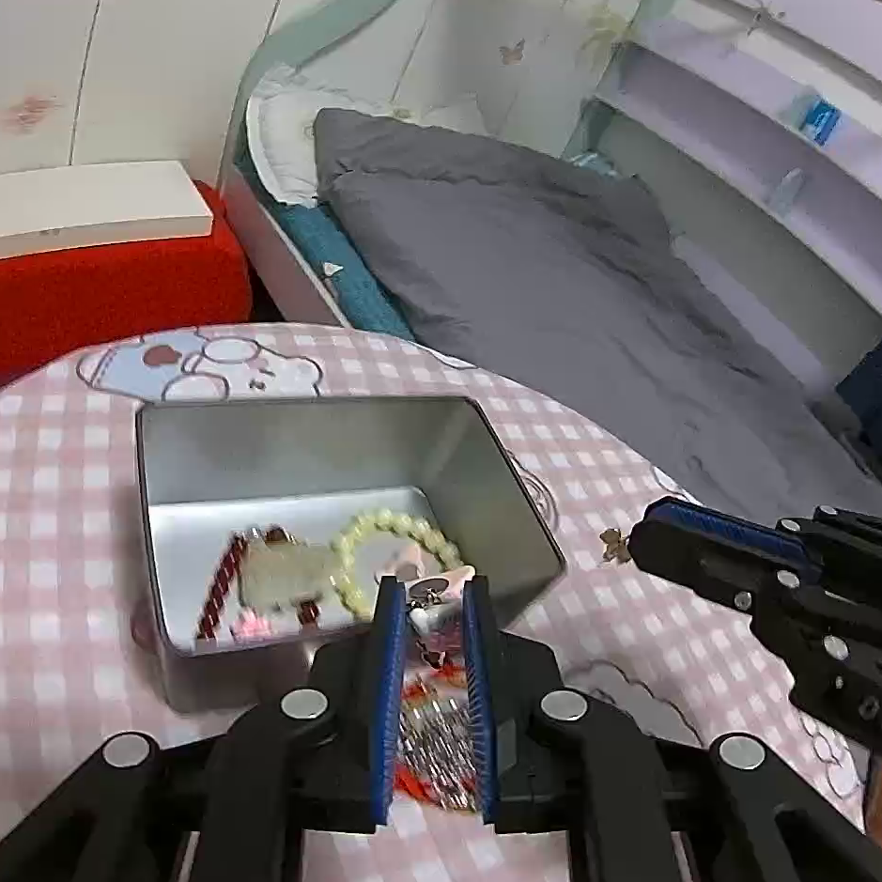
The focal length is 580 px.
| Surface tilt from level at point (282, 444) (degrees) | 89 |
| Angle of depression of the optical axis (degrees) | 41 |
